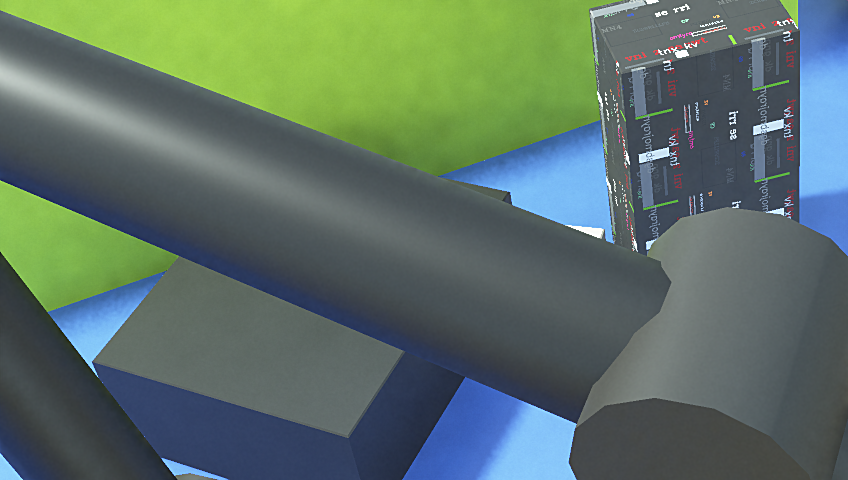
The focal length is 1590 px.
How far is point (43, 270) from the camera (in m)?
0.948
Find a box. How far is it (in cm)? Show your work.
Position in the image: (696, 111)
Edge pixels: (602, 131), (799, 111)
Span in the image = sqrt((799 - 602)^2 + (131 - 111)^2) = 198 px
Real span: about 10.6 cm
Distance = focal length * real span / span in the image = 1590 * 10.6 / 198 = 85.1 cm
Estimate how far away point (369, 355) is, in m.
0.799
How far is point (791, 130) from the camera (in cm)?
82.6
